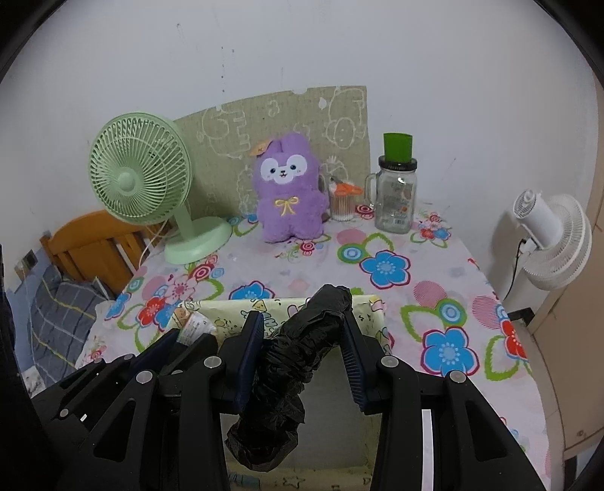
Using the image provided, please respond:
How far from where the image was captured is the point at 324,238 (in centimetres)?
44.2

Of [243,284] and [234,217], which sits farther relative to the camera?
[234,217]

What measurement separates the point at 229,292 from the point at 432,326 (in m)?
0.304

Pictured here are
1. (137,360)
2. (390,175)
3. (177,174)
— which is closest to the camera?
(137,360)

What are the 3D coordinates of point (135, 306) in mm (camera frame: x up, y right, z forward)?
(-92, -314, 357)

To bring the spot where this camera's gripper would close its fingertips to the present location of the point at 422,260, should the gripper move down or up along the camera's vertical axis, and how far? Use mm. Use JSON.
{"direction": "up", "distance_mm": 35}

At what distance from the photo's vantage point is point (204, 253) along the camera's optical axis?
0.451 m

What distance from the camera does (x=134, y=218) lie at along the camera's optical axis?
342 millimetres

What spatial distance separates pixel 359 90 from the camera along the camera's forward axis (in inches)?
14.96

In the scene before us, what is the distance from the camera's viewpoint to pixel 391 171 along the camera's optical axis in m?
0.357

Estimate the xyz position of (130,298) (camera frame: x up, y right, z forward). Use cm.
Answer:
(-8.0, -34.7, 38.0)

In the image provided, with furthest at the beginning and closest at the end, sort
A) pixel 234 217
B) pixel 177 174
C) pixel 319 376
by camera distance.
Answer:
pixel 234 217
pixel 177 174
pixel 319 376

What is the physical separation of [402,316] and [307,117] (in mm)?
422

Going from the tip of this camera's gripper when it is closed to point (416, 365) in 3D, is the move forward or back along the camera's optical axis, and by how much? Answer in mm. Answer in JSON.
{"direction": "forward", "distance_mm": 91}

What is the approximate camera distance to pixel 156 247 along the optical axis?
523 mm

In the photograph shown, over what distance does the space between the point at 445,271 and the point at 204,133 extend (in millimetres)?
568

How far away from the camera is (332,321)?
104 mm

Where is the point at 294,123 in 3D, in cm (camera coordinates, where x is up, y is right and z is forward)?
(28.9, -1.3, 43.8)

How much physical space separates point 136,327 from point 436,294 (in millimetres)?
484

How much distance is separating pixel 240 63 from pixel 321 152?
0.278 meters

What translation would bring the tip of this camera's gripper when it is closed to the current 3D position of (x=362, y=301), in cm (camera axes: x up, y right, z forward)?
(0.0, 5.1, 6.1)

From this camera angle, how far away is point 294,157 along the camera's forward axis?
42.2cm

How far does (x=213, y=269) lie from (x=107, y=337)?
25.4 centimetres

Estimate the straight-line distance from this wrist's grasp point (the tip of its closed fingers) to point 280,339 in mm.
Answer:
34

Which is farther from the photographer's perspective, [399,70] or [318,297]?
[399,70]

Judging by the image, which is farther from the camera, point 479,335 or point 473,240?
point 473,240

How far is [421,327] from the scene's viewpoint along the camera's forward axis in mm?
259
